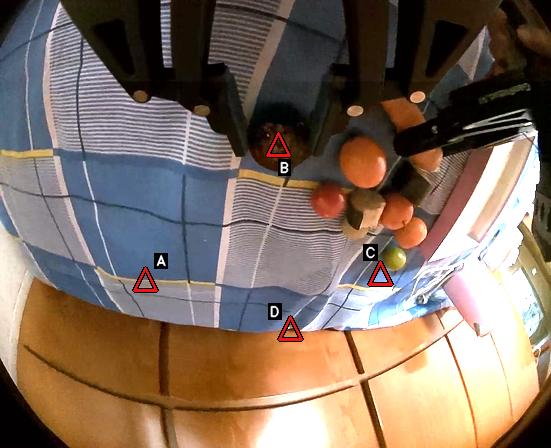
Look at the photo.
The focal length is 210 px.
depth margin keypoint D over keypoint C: 9.2 centimetres
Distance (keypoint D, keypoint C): 22.0 centimetres
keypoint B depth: 11.6 centimetres
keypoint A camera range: 20.7 centimetres
